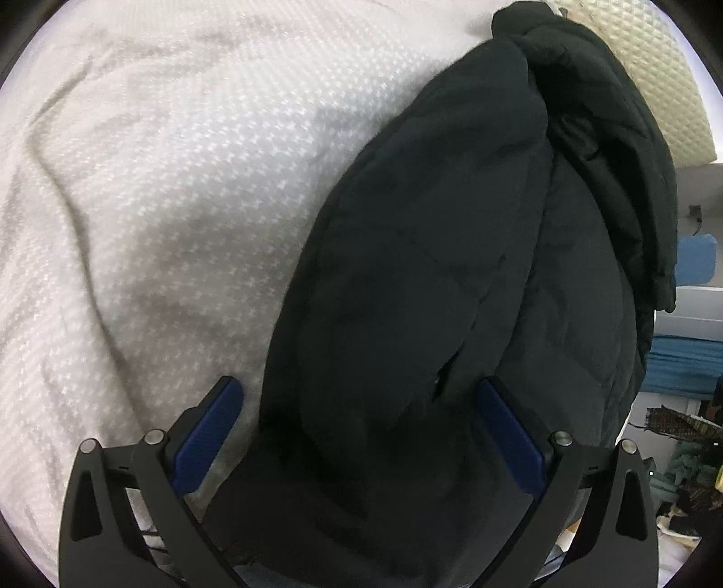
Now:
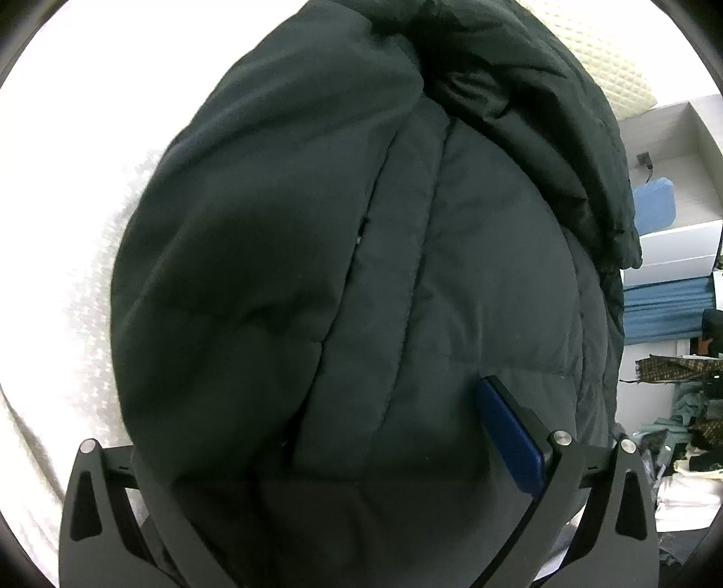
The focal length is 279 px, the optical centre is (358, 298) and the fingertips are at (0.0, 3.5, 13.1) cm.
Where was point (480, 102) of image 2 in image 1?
[579, 144]
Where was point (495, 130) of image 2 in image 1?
[586, 169]
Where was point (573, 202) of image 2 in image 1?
[630, 241]
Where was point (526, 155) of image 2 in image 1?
[603, 195]
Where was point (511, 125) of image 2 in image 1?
[598, 168]
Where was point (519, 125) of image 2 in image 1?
[603, 170]
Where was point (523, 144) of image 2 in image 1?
[603, 186]
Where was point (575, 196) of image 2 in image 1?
[633, 237]
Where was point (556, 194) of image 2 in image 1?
[618, 232]
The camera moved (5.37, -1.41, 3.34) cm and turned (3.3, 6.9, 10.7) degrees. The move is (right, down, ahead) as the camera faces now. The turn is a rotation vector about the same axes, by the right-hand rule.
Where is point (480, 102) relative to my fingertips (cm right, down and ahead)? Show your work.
Same point in image 1: (579, 144)
Lens distortion: too large to triangulate
Depth ≈ 13.6 cm
Right of the camera ≈ 8.0 cm
Down from the camera ≈ -12.8 cm
From the fingertips = (right, down, depth) - fingertips = (8.0, -12.8, 13.6) - (0.0, 3.5, 13.1) = (8.0, -16.3, 0.5) cm
Between the fingers? no
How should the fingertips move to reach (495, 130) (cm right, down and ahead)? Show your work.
Same point in image 1: (586, 169)
Lens distortion: too large to triangulate
Depth ≈ 14.3 cm
Right of the camera ≈ 9.1 cm
Down from the camera ≈ -11.1 cm
From the fingertips = (right, down, depth) - fingertips = (9.1, -11.1, 14.3) - (0.0, 3.5, 13.1) = (9.1, -14.6, 1.2) cm
Between the fingers? no
